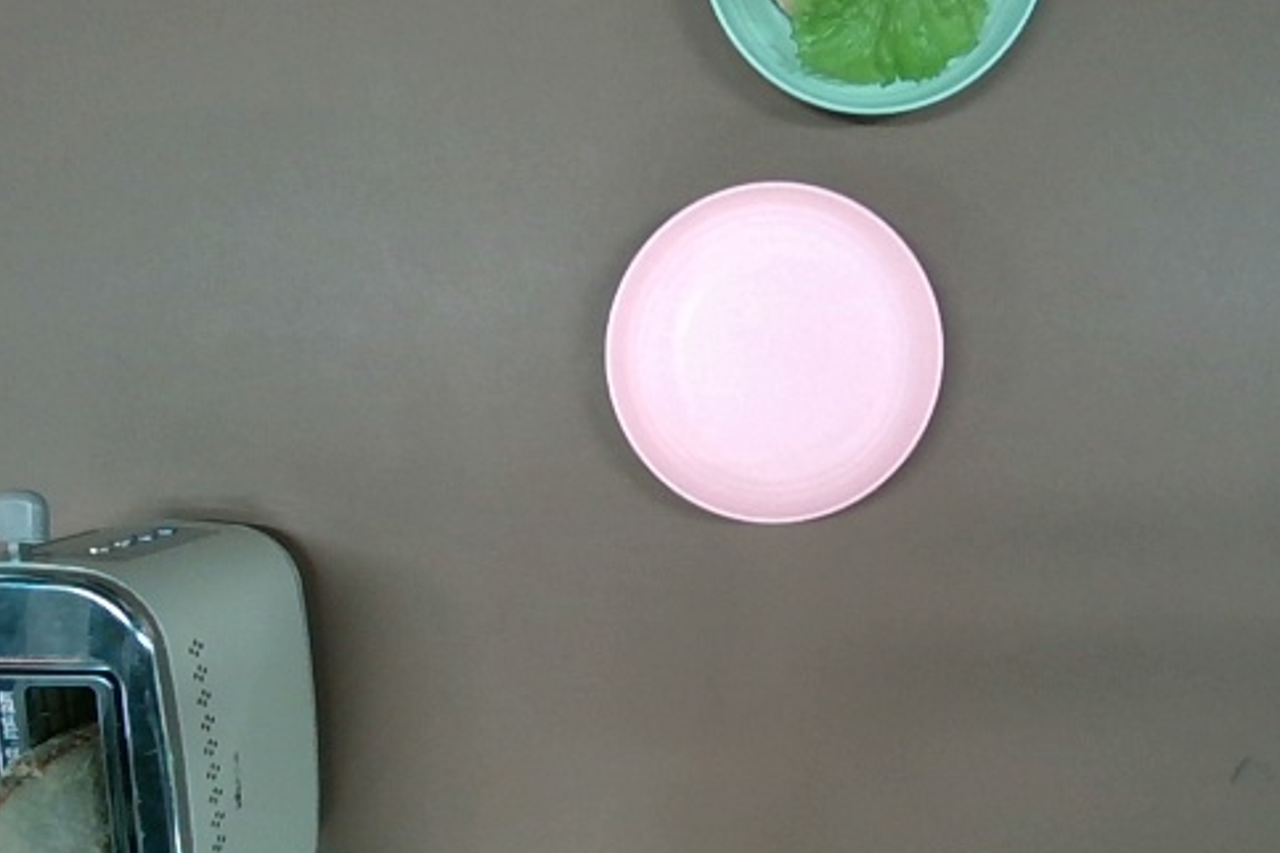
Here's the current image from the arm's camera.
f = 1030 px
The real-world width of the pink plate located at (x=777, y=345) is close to 0.202 m.
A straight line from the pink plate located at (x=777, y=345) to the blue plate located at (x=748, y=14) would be 0.190 m long.
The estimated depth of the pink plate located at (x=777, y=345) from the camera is 0.631 m.
